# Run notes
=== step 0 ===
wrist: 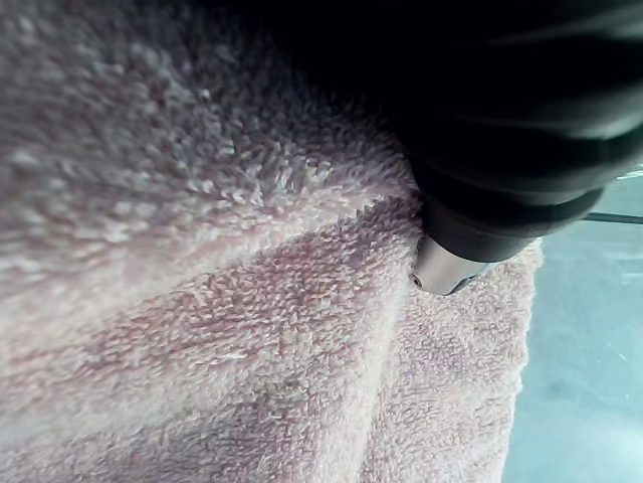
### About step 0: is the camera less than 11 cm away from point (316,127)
yes

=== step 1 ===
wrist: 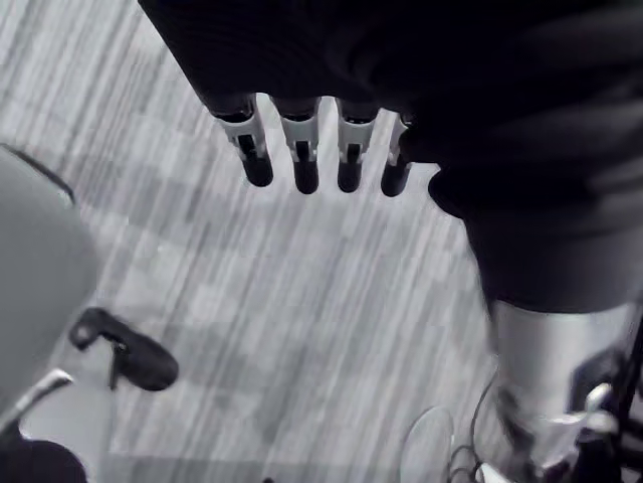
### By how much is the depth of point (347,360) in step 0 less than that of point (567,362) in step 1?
3.8 cm

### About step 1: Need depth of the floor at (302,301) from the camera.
~70.4 cm

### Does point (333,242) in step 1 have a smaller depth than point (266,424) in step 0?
no

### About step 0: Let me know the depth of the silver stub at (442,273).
~8.5 cm

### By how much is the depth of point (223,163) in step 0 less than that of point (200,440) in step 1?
59.6 cm

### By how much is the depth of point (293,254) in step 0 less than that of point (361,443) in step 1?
74.9 cm

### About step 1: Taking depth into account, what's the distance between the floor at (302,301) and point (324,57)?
~65.9 cm

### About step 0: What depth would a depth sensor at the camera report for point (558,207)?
~6.9 cm

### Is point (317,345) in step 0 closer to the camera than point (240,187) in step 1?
yes

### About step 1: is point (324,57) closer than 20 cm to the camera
yes

